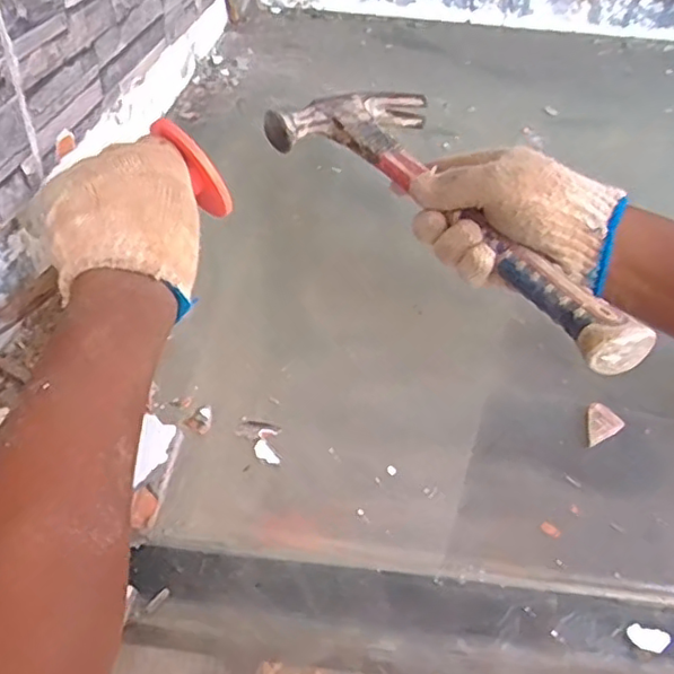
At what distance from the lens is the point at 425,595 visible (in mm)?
346

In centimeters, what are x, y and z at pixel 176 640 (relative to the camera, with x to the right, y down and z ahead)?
(-7.7, 14.6, 32.3)

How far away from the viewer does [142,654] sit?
318 millimetres

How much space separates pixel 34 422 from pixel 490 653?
0.786ft

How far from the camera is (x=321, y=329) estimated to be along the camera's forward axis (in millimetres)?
496

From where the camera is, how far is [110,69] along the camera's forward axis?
0.53 metres

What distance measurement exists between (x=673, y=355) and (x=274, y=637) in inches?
13.06

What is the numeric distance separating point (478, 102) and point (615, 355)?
0.48 metres

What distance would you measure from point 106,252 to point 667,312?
0.33 m

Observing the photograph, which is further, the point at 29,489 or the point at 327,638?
the point at 327,638

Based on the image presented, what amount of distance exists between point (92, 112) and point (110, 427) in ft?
0.97

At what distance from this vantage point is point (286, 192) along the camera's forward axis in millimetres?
617

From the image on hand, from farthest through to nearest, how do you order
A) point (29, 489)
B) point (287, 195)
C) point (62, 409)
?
point (287, 195) > point (62, 409) > point (29, 489)

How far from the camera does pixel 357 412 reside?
430 mm

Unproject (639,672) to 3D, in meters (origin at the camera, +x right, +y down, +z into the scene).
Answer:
(0.145, 0.160, 0.323)

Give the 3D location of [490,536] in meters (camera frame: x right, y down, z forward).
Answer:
(0.085, 0.110, 0.372)

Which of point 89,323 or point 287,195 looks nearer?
point 89,323

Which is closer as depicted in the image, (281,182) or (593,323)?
(593,323)

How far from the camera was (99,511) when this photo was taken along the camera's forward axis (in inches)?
11.52

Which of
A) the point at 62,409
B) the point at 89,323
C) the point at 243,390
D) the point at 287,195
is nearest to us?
the point at 62,409

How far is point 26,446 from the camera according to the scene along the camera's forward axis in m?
0.29

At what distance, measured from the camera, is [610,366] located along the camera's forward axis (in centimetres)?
37.2

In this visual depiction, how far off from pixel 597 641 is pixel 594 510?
2.95 inches
